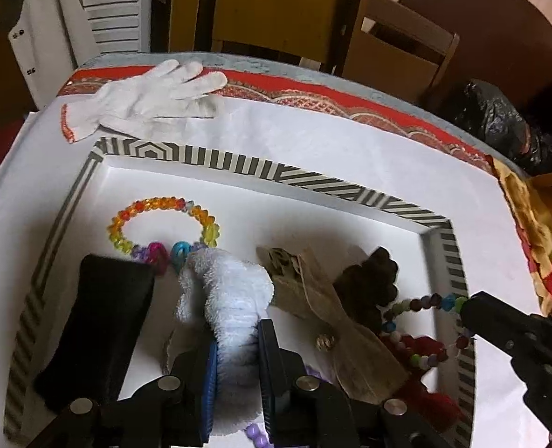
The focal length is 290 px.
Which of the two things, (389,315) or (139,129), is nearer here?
(389,315)

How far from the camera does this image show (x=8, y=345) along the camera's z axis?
0.394 feet

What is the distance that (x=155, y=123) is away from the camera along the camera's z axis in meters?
0.253

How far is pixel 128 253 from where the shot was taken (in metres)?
0.183

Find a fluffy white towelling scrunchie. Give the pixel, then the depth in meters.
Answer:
(226, 292), 0.110 meters

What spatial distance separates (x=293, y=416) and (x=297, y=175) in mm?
185

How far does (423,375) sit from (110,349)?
216 mm

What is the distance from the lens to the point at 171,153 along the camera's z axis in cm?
20.8

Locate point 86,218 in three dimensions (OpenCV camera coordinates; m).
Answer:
(-0.143, -0.008, 0.185)

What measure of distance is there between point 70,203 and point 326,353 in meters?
0.209

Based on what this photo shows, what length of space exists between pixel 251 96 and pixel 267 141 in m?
0.084

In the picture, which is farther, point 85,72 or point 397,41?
point 397,41

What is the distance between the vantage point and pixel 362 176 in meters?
0.303

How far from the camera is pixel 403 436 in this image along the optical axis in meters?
0.052

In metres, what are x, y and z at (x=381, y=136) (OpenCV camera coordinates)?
(0.146, -0.121, 0.364)

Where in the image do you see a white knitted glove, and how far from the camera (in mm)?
(151,96), 269 mm

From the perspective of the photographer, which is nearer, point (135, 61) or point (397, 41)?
point (135, 61)

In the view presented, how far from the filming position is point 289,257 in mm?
191

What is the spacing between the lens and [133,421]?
53 millimetres
